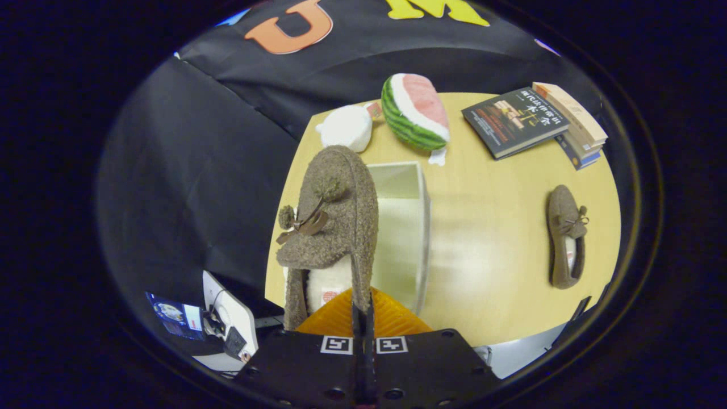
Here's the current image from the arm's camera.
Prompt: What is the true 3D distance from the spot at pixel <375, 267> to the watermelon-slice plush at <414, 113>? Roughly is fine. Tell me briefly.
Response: 37 centimetres

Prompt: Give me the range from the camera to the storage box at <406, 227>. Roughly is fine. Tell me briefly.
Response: Close to 36 centimetres.

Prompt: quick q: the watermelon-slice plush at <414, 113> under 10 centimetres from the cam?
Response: no

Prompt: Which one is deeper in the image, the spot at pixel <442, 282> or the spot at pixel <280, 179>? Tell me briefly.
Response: Farther: the spot at pixel <280, 179>

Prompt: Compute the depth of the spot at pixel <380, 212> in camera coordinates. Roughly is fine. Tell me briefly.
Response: About 39 centimetres from the camera.

